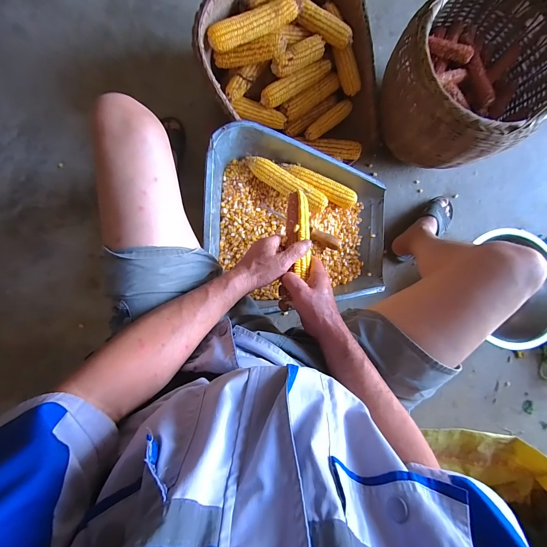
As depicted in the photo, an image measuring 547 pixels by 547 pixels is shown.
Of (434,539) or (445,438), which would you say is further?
(445,438)

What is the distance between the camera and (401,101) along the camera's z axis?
0.675 m

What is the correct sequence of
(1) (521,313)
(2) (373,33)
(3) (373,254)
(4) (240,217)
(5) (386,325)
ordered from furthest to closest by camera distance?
(2) (373,33) → (1) (521,313) → (3) (373,254) → (4) (240,217) → (5) (386,325)

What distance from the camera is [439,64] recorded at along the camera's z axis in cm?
73.2

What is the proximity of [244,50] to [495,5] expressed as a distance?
673 millimetres

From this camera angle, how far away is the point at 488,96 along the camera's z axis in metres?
0.710

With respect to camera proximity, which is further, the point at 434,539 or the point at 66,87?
the point at 66,87

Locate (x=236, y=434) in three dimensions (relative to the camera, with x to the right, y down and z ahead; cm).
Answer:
(-2.9, 12.5, 21.6)

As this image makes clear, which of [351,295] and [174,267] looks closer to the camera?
[174,267]

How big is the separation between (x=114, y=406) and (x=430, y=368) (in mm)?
389

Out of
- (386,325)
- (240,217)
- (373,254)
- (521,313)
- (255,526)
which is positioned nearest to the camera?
(255,526)

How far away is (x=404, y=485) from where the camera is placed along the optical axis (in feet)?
0.721

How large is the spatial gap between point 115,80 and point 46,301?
2.225ft

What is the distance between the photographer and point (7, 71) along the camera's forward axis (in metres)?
0.731

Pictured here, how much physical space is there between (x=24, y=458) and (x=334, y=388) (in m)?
0.256

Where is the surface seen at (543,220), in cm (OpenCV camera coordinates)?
(93.4, -18.4, 95.5)

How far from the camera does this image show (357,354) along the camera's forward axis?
373 millimetres

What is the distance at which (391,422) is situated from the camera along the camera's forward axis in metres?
0.334

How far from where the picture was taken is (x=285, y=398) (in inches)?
8.69

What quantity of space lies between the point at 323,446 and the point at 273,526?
0.235 feet

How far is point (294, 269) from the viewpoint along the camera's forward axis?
434mm

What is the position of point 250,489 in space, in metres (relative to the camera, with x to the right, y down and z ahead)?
(-0.015, 0.147, 0.187)

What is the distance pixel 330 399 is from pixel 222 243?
1.561 feet
